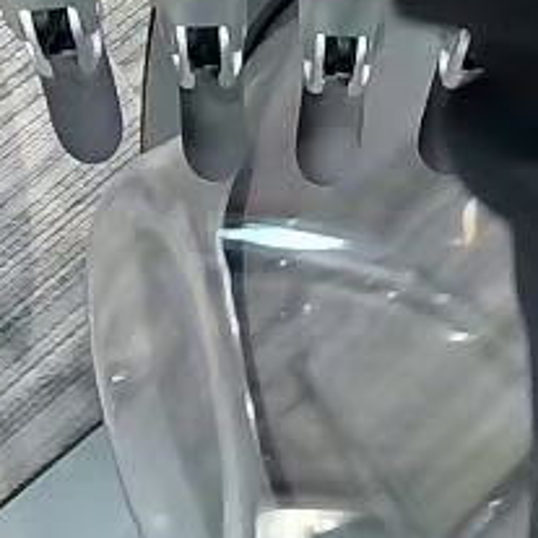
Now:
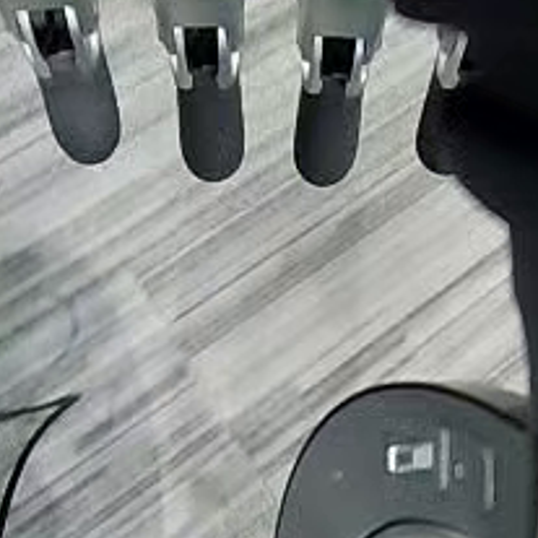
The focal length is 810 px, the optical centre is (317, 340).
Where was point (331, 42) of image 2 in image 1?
on the gripper
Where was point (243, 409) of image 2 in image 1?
hidden
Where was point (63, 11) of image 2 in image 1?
on the gripper
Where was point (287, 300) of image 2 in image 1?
out of view
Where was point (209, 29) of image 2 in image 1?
on the gripper
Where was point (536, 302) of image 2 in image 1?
on the gripper
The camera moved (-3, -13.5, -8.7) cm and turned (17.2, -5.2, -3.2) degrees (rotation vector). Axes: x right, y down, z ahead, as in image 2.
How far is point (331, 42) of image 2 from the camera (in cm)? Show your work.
In image 1: it moves with the camera, so can't triangulate
Depth by eye ≈ 16.9 cm
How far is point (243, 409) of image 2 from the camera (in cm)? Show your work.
In image 1: hidden, so can't triangulate
Depth by eye ≈ 73.9 cm
